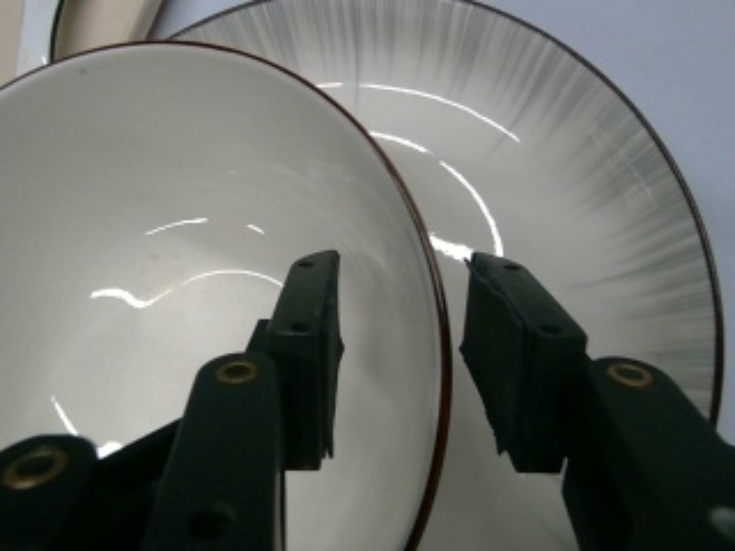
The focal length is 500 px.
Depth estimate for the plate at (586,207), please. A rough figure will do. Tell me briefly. 13 cm, roughly.
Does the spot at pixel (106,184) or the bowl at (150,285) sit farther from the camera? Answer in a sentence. The bowl at (150,285) is further away.
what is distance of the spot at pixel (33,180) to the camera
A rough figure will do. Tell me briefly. Depth: 11 cm.
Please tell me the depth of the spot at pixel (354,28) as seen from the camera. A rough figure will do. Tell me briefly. 15 cm from the camera.
